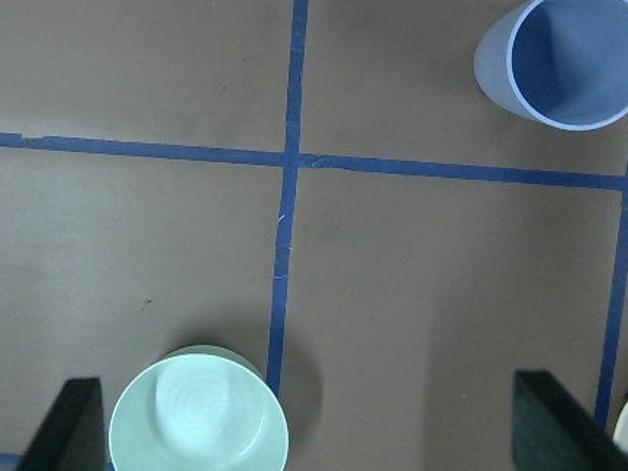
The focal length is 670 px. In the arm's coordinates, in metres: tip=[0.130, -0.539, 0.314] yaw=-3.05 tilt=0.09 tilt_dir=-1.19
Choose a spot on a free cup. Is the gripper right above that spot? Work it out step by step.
Free cup: pixel (567, 60)
Spot straight below the gripper: (284, 216)
Error right in the picture ≈ 0.186 m
Error up in the picture ≈ 0.103 m
Picture right, in the arm's axes = (cos(yaw), sin(yaw)) = (cos(-3.05), sin(-3.05)) = (-0.996, -0.091)
Picture up, in the arm's axes = (-sin(yaw), cos(yaw)) = (0.091, -0.996)
Move = error right · picture right + error up · picture up = 0.186 · (-0.996, -0.091) + 0.103 · (0.091, -0.996) = (-0.176, -0.120) m
Target = tip + move = (0.130, -0.539) + (-0.176, -0.120) = (-0.046, -0.659) m
Length of the move = √((-0.176)² + (-0.120)²) = 0.213 m
Lined up (within 0.02 m)? 0.213 ≥ 0.02, so no
